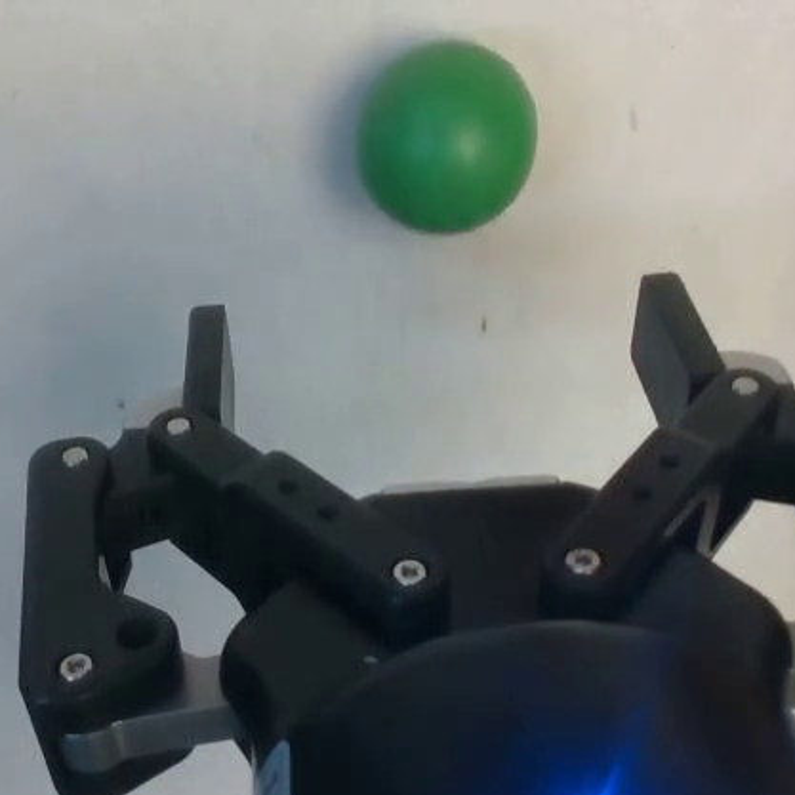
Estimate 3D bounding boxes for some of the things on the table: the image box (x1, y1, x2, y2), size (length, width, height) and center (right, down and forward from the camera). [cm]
green ball: [358, 40, 538, 233], [3.9, 3.9, 4.5], [1.0, -6.6, 28.5] cm

